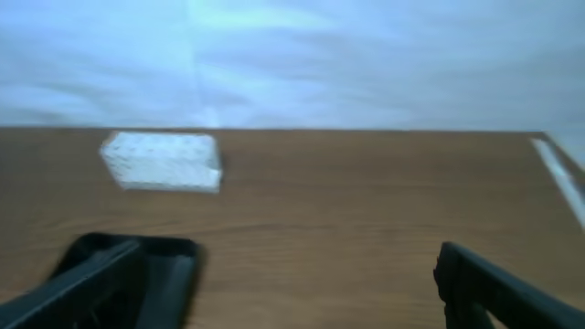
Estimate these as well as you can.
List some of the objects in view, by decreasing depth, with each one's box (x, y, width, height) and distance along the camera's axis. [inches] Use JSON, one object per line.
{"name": "white box", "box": [101, 133, 121, 60], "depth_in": 19.8}
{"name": "black plastic tray", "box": [49, 233, 152, 96], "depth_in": 17.2}

